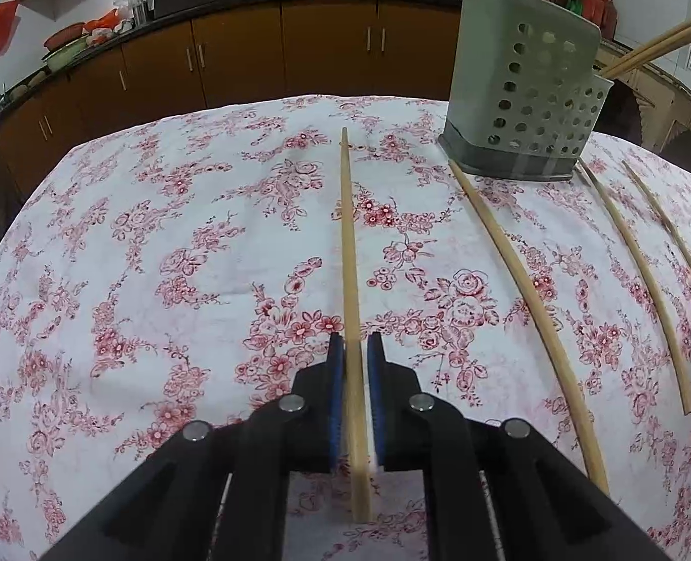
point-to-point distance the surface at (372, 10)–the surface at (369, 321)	130.5 cm
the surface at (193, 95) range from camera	109.9 cm
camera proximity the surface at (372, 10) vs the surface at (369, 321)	the surface at (369, 321)
